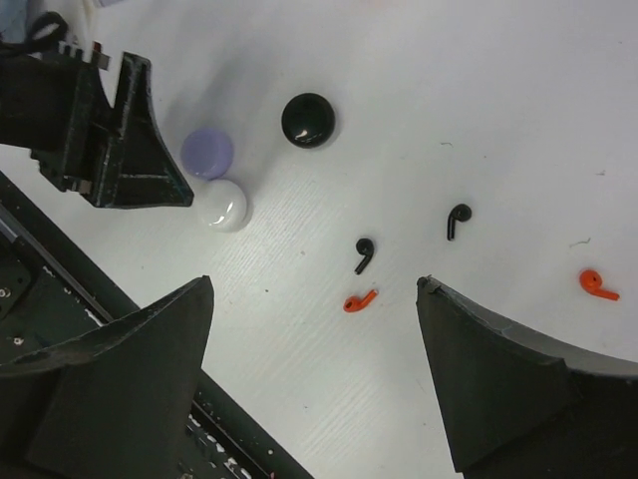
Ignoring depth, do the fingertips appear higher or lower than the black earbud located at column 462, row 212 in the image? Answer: lower
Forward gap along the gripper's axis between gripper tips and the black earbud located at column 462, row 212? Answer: approx. 5.6 inches
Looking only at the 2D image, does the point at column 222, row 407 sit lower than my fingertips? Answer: yes
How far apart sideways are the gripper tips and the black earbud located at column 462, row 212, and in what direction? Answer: 4.8 inches to the right
